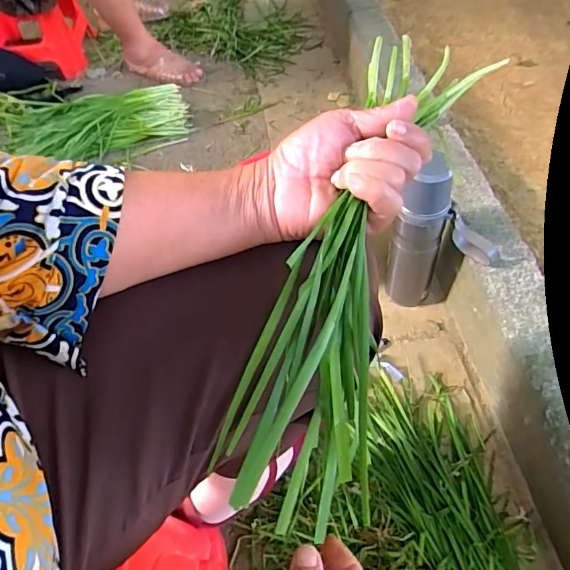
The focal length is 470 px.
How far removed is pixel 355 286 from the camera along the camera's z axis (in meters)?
0.272

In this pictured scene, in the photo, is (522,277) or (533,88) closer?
(522,277)

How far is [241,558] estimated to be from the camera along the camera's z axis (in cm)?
60.5

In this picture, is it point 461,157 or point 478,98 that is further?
point 478,98

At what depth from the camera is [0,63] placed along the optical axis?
121.9cm

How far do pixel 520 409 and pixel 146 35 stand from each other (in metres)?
1.227

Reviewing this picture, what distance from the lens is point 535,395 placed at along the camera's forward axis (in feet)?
1.977

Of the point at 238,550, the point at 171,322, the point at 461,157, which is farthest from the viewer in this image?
the point at 461,157

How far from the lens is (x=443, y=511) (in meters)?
0.604

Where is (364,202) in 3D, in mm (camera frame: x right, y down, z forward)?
(49, -51, 291)

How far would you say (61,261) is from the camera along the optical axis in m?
0.260

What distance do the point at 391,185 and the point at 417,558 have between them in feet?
1.623

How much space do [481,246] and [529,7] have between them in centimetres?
109.2

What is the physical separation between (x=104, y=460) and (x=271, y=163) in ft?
0.723

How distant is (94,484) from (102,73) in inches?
52.92

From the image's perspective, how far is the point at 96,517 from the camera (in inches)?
11.63

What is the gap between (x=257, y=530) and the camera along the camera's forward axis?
2.032 ft

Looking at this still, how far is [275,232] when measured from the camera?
0.315 m

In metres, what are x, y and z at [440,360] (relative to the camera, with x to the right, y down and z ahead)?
(0.255, 0.124, 0.774)

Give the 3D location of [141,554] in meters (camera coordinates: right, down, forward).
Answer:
(-0.123, 0.232, 0.406)

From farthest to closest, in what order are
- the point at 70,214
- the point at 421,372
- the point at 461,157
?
the point at 461,157
the point at 421,372
the point at 70,214

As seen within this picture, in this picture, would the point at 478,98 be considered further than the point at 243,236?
Yes
